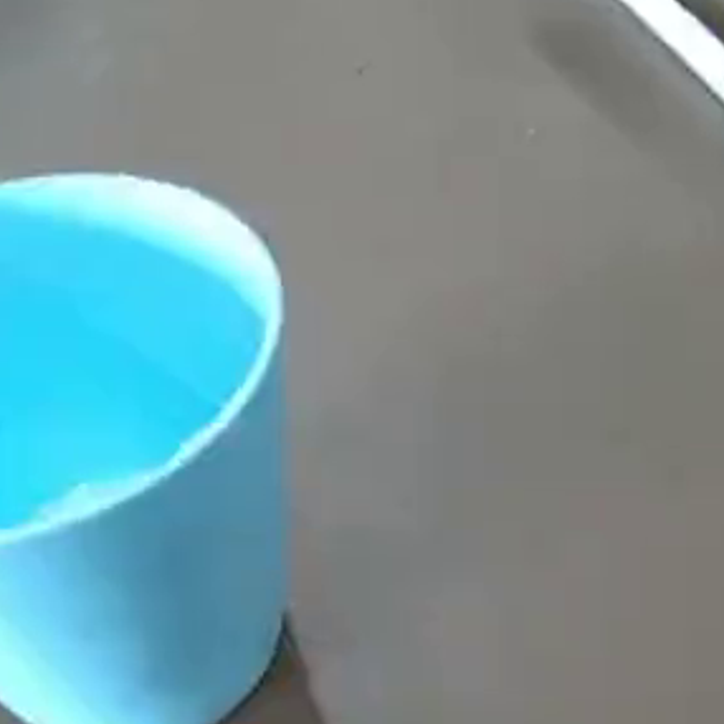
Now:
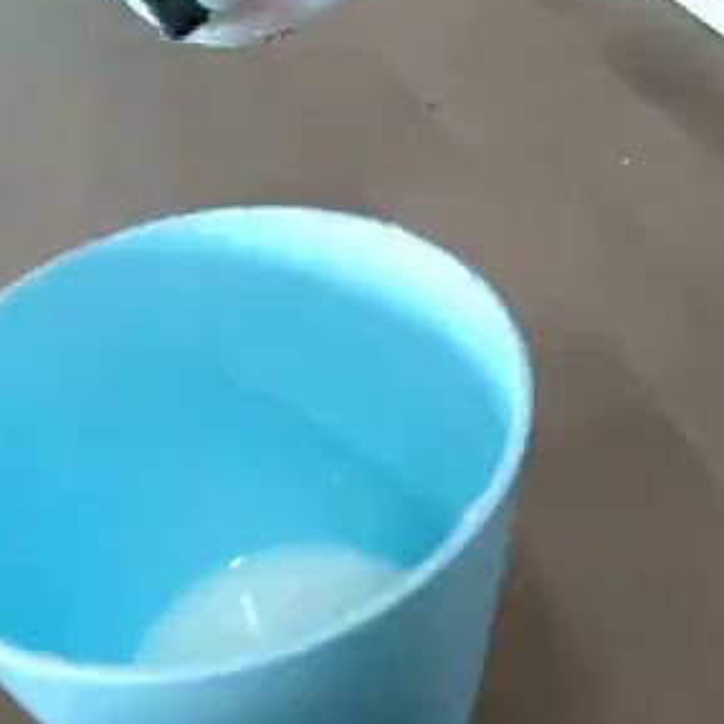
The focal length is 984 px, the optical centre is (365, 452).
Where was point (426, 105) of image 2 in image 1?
[354, 70]
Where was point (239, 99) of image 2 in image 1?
[179, 57]
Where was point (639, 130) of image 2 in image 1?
[547, 103]
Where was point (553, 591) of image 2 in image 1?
[412, 509]
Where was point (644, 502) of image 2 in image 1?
[502, 437]
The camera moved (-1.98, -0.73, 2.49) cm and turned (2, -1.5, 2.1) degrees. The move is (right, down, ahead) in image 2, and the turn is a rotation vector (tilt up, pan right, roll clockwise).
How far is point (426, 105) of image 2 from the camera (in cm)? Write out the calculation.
In image 1: (354, 70)
Lens distortion: small
Without the rotation = (354, 70) rotated by (-2, 1.5, -2.1) degrees = (367, 109)
Disparity in x = 367 - 426 = -59 px
Pixels from centre = 367 - 365 = 2 px
Depth = (focal length * move right - pixels from centre * move ahead) / disparity = (984 * (-1.98) - 2 * 2.49) / (-59) = (-1948.32 - 4.98) / (-59) = -1953.3 / (-59) = 33.1 cm
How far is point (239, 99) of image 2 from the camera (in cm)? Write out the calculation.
In image 1: (179, 57)
Lens distortion: small
Without the rotation = (179, 57) rotated by (-2, 1.5, -2.1) degrees = (194, 105)
Disparity in x = 194 - 239 = -45 px
Pixels from centre = 194 - 365 = -171 px
Depth = (focal length * move right - pixels from centre * move ahead) / disparity = (984 * (-1.98) - (-171) * 2.49) / (-45) = (-1948.32 - (-425.79)) / (-45) = -1522.53 / (-45) = 33.8 cm
